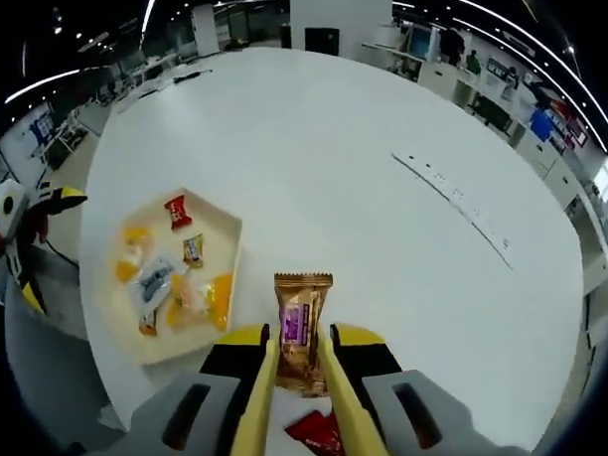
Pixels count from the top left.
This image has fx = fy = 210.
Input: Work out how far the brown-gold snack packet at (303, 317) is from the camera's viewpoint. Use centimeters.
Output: 12.5 centimeters.
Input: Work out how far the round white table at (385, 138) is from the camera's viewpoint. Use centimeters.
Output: 35.9 centimeters.
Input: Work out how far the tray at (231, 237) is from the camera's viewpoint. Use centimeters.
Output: 22.2 centimeters.
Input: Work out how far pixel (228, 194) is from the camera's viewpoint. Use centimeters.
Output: 27.7 centimeters.
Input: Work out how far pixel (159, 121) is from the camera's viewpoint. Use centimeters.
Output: 44.9 centimeters.
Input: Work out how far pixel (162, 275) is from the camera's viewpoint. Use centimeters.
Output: 19.1 centimeters.
